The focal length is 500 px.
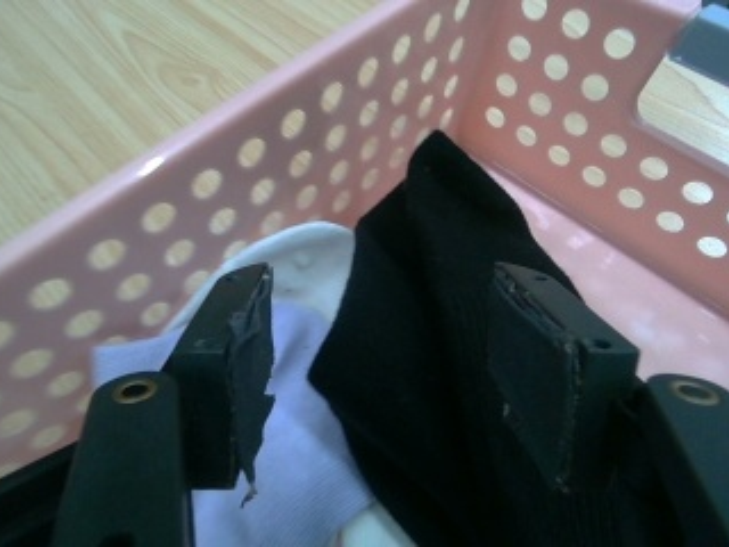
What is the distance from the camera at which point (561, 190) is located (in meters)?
0.201

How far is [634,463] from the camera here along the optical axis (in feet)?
0.225

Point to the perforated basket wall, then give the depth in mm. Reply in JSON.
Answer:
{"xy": [199, 215], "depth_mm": 131}

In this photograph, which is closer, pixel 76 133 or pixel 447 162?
pixel 447 162

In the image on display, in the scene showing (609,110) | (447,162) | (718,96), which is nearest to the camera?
(447,162)

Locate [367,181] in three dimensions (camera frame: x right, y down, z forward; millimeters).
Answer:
(1, -35, 187)

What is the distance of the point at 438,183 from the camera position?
5.50 inches

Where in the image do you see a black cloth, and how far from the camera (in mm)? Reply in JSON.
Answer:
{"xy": [438, 331], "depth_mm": 116}

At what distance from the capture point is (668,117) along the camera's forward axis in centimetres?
23.5

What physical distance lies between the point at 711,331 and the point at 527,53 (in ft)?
0.386

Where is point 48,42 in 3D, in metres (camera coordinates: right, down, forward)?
(-0.176, -0.129, 0.264)

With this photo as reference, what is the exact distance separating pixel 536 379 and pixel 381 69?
4.30 inches

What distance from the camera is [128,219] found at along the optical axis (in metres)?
0.114

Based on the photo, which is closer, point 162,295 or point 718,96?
point 162,295

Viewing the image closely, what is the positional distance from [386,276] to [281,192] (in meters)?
0.045

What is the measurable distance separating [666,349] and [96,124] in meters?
0.261

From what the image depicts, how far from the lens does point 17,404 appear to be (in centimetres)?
12.2

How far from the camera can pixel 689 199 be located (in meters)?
0.169

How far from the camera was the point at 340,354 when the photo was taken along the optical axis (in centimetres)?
11.8
